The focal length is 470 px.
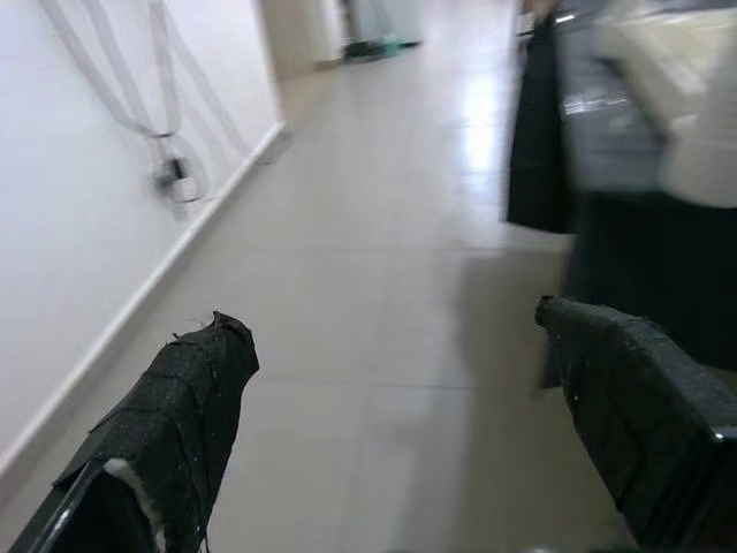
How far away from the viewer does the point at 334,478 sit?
876 mm

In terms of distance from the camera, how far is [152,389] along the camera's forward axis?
0.071m

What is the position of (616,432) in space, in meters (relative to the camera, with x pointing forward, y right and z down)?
(0.077, 0.040, 0.026)

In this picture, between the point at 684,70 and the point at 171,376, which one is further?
the point at 684,70

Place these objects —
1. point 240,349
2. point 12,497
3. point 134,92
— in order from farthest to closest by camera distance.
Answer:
1. point 134,92
2. point 12,497
3. point 240,349

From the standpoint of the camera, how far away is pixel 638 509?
7.2cm

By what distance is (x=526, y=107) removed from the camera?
0.917 metres

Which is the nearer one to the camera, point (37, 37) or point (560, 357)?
point (560, 357)

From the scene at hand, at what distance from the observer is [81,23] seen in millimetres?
1031

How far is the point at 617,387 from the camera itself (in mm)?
76

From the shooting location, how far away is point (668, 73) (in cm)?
39.0

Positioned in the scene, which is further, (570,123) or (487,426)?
(487,426)

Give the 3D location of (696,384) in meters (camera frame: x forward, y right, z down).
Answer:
(0.066, 0.045, 0.015)

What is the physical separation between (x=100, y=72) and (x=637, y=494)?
134.1 cm

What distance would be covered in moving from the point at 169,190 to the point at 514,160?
0.982 metres

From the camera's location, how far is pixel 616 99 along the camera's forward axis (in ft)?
1.357

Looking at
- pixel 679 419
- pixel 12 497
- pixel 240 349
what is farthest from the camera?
pixel 12 497

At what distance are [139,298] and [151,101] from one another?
1.784 ft

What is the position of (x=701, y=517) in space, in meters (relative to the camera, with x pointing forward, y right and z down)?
(0.062, 0.043, 0.032)

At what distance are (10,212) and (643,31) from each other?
3.502 feet

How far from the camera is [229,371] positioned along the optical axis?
9.0 cm

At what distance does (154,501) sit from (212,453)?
0.056 ft
